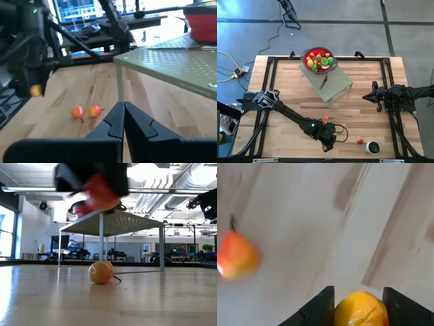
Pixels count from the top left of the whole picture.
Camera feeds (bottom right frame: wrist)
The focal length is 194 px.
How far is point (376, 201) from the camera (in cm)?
18.9
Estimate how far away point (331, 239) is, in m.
0.183
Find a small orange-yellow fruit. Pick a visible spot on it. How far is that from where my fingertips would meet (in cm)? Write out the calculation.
Where the fingertips would meet: at (357, 298), depth ≈ 11.0 cm
Small orange-yellow fruit: at (361, 324), depth ≈ 8.6 cm
Forward = object depth - fingertip depth = 8.6 - 11.0 = -2.4 cm
Right of the fingertips ≈ -0.1 cm
Down from the fingertips ≈ 0.8 cm
Total distance = sqrt(forward^2 + right^2 + down^2) = sqrt((-2.4)^2 + (-0.1)^2 + 0.8^2) = 2.5 cm
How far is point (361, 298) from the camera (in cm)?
9.3
